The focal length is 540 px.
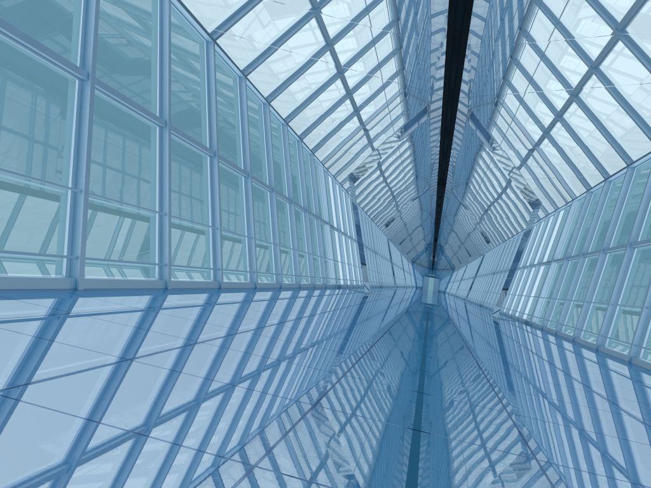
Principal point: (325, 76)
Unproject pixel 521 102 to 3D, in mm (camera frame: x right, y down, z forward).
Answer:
(3302, 442, 9063)

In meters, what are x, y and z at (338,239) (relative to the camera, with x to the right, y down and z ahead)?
(0.51, 6.42, 21.12)

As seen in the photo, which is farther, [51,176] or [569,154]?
[51,176]

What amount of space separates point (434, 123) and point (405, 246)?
48939 millimetres

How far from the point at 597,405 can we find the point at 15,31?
593 centimetres

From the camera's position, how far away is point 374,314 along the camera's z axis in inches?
377

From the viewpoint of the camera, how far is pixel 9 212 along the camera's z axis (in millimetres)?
39899

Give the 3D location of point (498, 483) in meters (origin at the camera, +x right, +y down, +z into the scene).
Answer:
(0.63, 1.48, 1.96)

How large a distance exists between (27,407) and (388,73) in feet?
24.0

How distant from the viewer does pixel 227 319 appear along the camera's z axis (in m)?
5.19

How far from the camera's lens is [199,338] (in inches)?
151

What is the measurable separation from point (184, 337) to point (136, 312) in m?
0.97

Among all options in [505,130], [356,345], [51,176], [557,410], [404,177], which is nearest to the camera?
[557,410]

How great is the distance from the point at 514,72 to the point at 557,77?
0.77 metres

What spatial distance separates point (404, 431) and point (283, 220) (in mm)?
27140

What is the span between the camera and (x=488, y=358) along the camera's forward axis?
5910 mm

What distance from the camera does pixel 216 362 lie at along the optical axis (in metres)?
3.15

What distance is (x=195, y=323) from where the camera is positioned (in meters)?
4.51

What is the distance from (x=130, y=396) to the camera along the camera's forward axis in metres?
2.20

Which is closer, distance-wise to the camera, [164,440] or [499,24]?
[164,440]

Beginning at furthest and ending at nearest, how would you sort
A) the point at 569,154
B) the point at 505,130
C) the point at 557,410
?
the point at 569,154, the point at 505,130, the point at 557,410

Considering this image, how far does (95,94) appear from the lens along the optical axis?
42.0 metres

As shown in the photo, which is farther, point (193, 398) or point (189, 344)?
point (189, 344)
